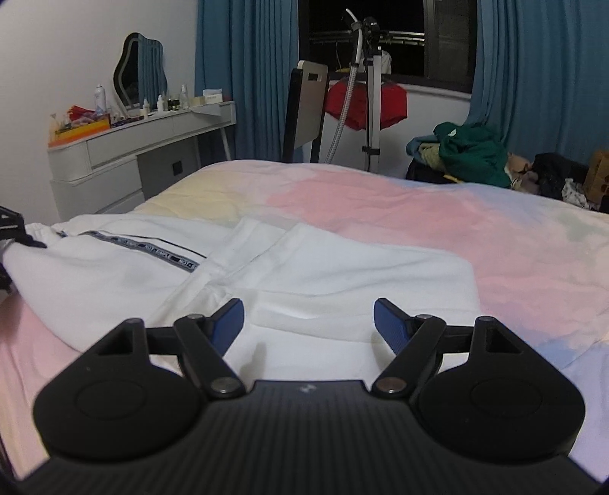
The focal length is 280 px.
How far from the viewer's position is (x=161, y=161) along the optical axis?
1862 millimetres

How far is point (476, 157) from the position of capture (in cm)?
114.7

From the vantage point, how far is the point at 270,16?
156.7 centimetres

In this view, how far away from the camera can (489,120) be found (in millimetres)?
1306

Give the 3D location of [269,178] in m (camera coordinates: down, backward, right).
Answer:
(-0.134, -0.589, -0.089)

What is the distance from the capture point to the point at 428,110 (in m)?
1.552

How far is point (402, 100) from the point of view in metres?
1.266

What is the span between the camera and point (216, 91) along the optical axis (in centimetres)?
191.1

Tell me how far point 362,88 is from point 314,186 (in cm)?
89.3

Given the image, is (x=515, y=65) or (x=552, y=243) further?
(x=515, y=65)

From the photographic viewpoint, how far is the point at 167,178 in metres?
1.965

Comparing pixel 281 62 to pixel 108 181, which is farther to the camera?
pixel 281 62

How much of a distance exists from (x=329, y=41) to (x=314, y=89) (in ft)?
3.427

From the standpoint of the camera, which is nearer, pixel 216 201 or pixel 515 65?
pixel 216 201

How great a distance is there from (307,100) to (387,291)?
3.565 feet

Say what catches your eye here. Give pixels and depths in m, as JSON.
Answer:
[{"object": "bed", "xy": [419, 213], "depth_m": 0.458}]

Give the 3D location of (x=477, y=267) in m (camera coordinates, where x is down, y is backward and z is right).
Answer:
(0.034, -0.331, 0.223)

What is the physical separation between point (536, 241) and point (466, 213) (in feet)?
0.469
